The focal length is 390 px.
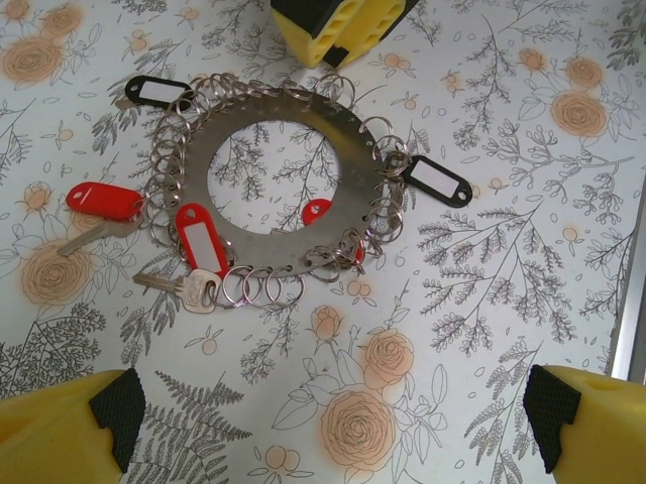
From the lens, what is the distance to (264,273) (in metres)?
0.232

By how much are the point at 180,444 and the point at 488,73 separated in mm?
315

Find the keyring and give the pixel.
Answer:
(348,192)

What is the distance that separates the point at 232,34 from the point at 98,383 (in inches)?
11.43

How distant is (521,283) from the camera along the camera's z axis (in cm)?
23.2

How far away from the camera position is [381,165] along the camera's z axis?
256mm

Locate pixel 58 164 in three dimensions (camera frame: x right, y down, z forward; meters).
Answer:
(-0.177, -0.051, 0.256)

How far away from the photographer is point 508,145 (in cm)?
26.7

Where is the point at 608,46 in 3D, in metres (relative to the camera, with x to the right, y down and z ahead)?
(0.219, -0.152, 0.302)

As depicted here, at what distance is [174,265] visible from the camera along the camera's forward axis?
23.3 cm

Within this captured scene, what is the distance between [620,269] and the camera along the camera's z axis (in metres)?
0.237

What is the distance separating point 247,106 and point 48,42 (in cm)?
16.5

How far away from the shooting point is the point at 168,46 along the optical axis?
0.966 ft

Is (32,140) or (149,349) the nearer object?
(149,349)

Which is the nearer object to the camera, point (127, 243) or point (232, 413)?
point (232, 413)

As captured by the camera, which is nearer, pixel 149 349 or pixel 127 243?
pixel 149 349

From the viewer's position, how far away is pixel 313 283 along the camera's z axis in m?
0.231
